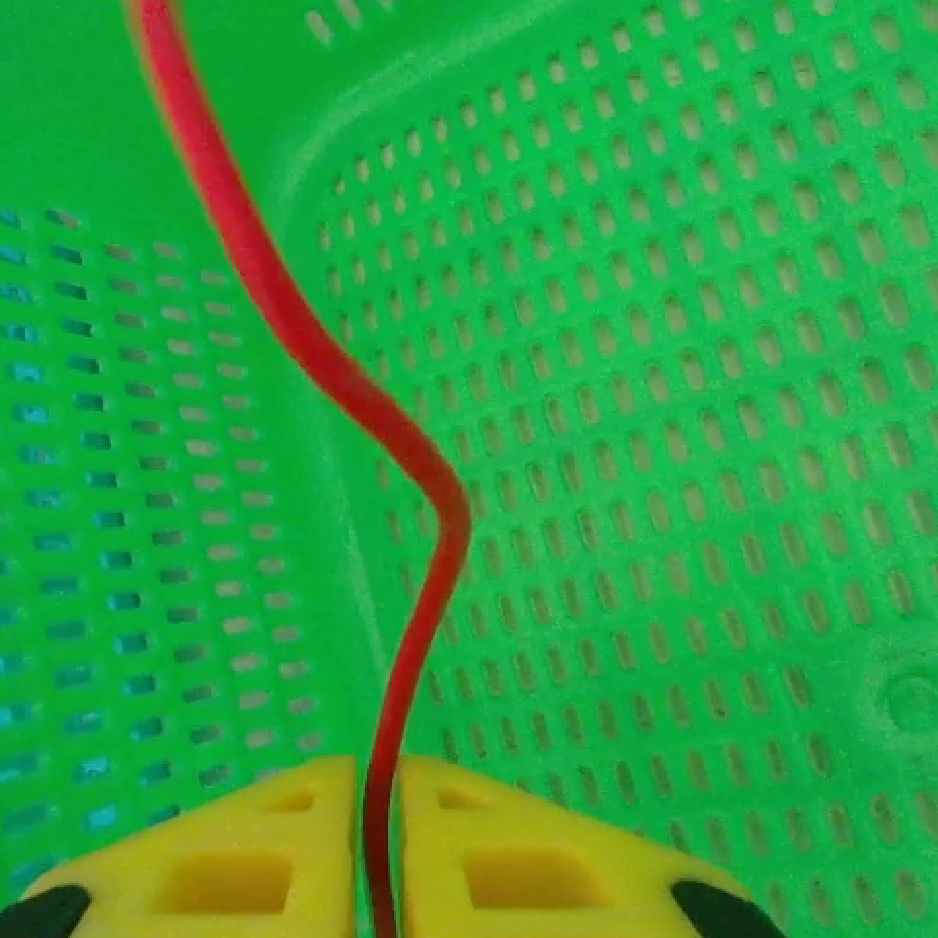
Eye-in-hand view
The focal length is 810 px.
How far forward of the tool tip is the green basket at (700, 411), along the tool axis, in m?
About 0.072 m.

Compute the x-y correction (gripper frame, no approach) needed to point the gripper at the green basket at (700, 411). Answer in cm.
It's 6.0 cm right and 2.1 cm up in the gripper's frame.

